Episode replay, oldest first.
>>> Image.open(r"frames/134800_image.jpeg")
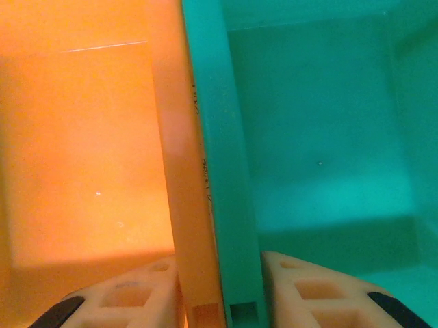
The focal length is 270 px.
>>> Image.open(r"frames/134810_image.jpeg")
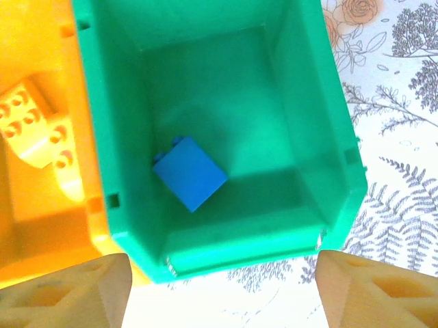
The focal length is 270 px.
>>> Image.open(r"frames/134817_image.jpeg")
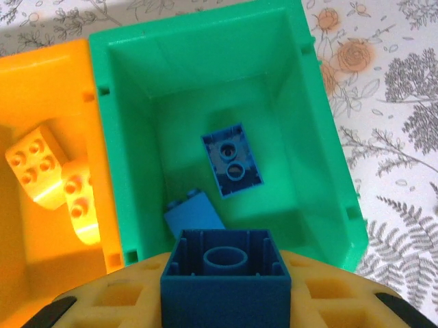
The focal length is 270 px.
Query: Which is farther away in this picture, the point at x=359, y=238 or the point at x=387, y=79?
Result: point at x=387, y=79
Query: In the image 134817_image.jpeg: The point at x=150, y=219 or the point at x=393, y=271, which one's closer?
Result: point at x=150, y=219
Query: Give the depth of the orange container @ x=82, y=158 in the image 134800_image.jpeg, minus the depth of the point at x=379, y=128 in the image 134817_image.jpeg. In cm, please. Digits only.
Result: -7.6
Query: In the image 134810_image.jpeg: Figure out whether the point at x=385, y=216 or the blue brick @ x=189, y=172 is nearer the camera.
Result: blue brick @ x=189, y=172
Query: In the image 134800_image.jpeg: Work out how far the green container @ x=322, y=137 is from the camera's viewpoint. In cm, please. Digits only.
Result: 14.0
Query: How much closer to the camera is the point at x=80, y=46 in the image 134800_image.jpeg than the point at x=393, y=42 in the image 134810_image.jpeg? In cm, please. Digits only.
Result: 6.9
